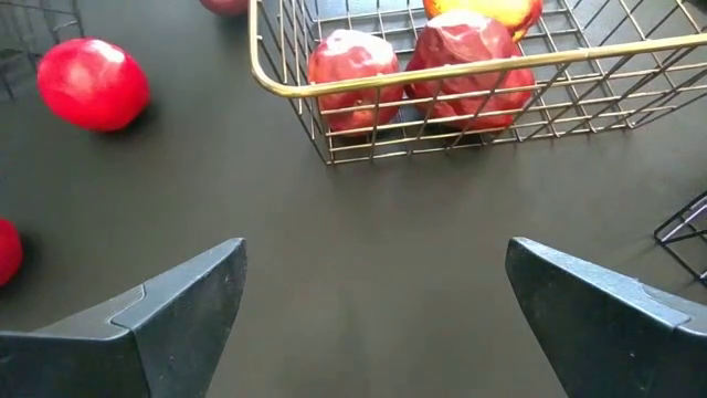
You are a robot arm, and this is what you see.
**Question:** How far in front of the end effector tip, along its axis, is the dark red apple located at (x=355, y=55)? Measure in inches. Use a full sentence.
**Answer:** Moving straight along its axis, the tool tip reaches the level of the dark red apple located at (x=355, y=55) after 6.2in.

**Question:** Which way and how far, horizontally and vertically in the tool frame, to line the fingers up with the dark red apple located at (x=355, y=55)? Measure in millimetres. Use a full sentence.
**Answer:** Aligning the claw with the dark red apple located at (x=355, y=55) in the tool frame takes 10mm left and 62mm up.

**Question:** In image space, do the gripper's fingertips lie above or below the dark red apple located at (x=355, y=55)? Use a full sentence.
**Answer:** The gripper's fingertips appear below the dark red apple located at (x=355, y=55) in the shot.

